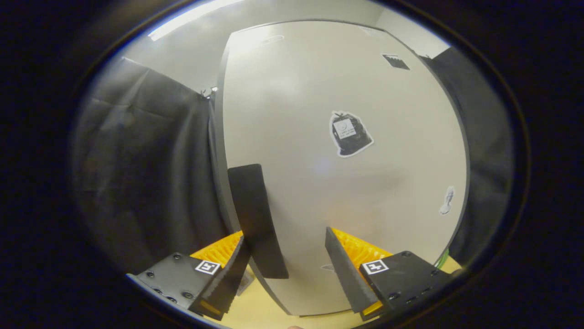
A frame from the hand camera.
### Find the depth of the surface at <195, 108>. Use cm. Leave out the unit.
68.3

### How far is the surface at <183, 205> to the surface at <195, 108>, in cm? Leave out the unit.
64.5

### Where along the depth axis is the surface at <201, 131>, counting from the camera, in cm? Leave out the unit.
72.8

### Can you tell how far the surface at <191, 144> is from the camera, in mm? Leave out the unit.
657

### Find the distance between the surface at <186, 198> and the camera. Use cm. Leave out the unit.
57.6

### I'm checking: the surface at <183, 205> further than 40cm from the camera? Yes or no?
Yes.

